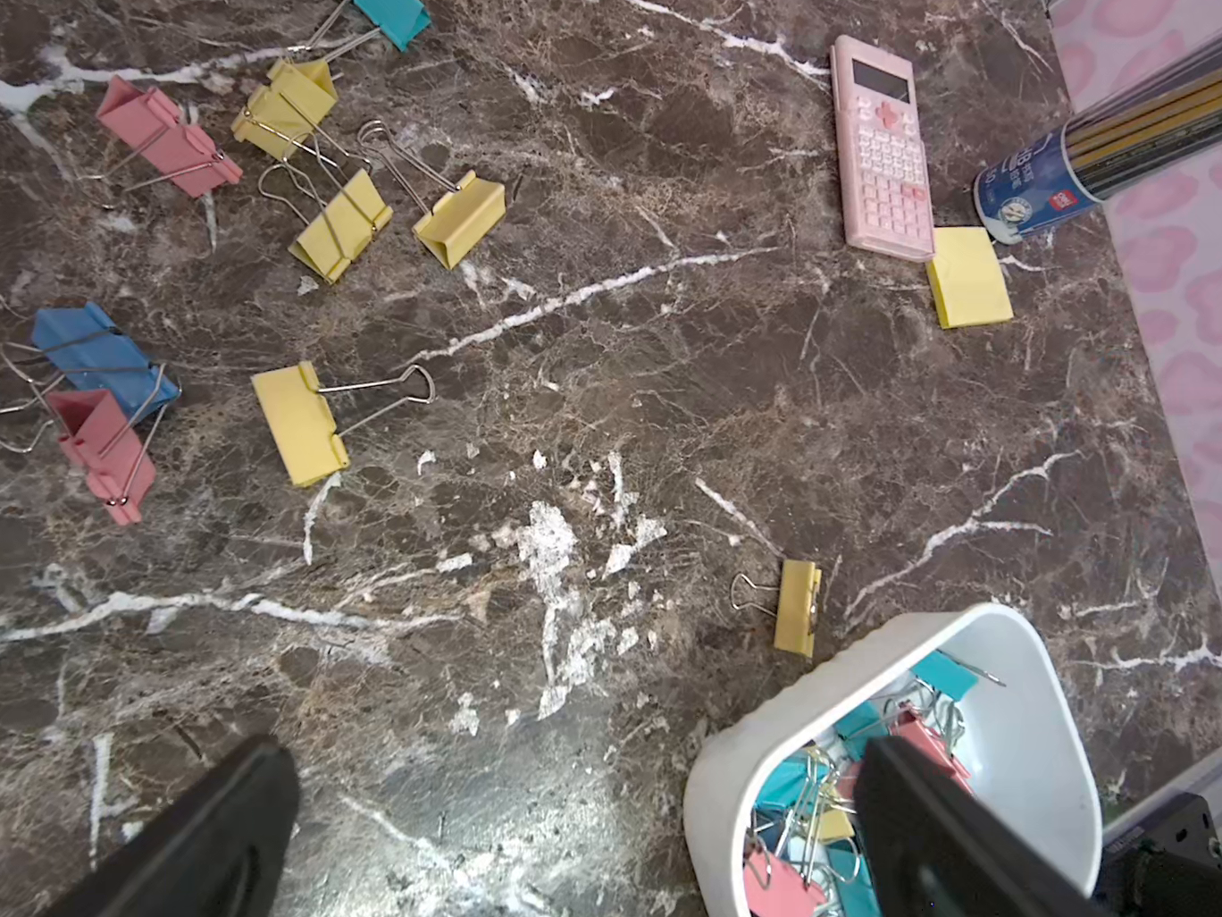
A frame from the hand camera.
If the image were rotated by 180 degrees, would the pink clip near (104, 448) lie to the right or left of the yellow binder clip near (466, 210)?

right

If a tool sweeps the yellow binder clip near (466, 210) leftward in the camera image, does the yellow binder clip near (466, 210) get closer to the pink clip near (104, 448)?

yes

